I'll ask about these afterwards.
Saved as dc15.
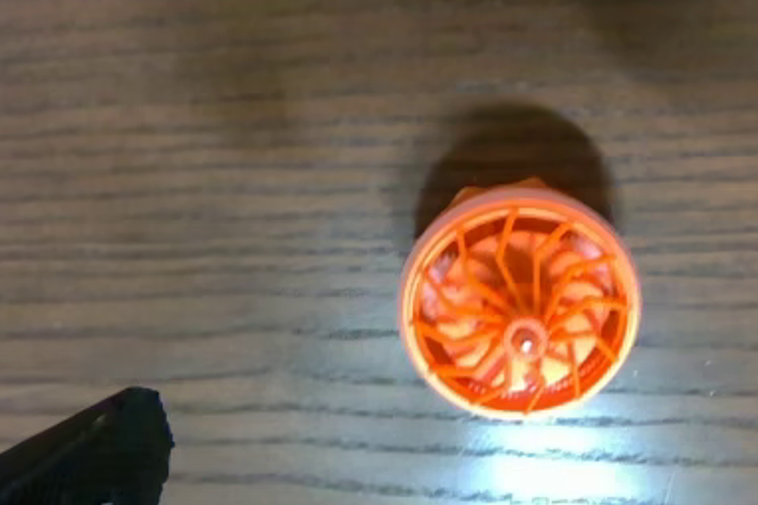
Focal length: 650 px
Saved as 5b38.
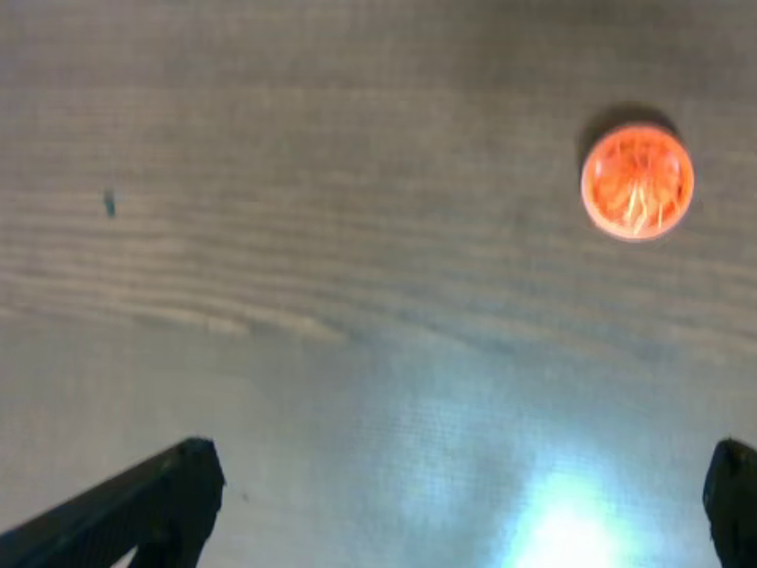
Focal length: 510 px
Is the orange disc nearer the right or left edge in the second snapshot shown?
right

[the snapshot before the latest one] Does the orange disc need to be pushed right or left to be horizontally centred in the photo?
left

